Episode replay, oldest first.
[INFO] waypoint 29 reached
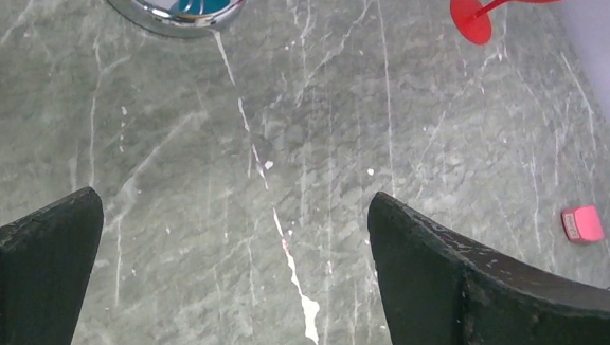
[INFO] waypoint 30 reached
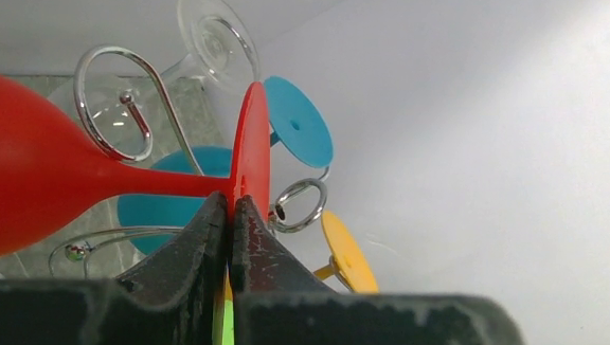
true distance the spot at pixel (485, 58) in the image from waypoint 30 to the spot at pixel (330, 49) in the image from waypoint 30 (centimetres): 27.1
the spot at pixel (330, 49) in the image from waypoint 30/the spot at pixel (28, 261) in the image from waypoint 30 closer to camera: spot at pixel (28, 261) in the image from waypoint 30
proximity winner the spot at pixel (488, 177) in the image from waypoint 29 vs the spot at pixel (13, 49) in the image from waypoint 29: spot at pixel (13, 49) in the image from waypoint 29
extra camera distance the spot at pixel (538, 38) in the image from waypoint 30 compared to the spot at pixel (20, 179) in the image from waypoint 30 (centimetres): 63.5
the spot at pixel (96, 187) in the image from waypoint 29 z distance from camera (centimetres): 31.3
